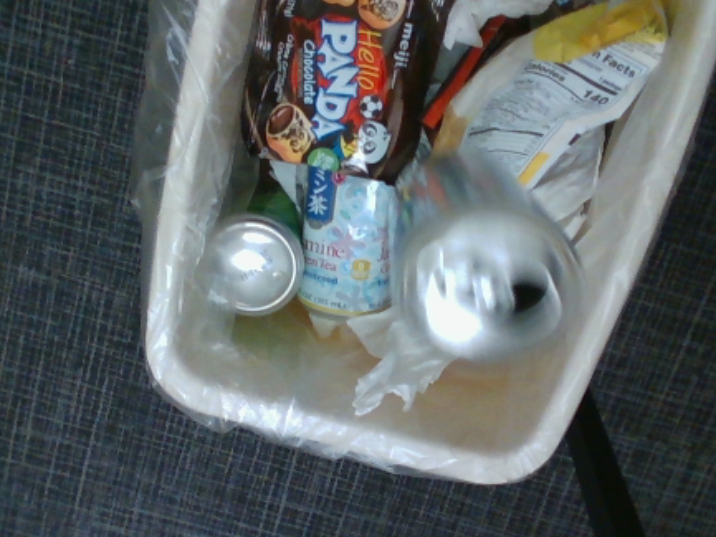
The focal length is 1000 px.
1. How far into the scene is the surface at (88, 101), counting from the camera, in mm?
803
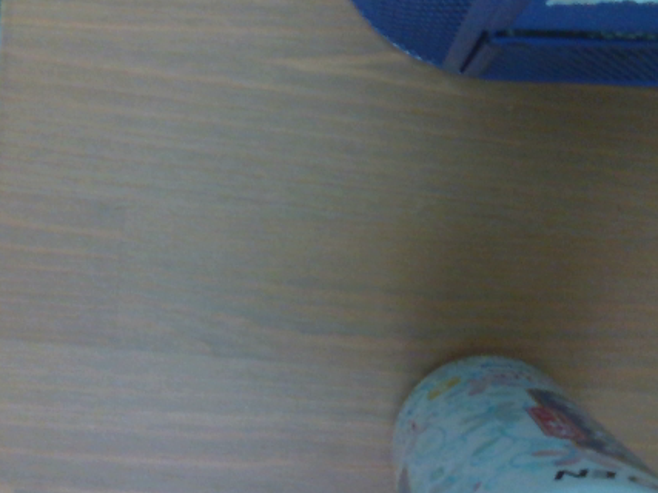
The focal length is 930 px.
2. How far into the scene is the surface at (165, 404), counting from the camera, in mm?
289
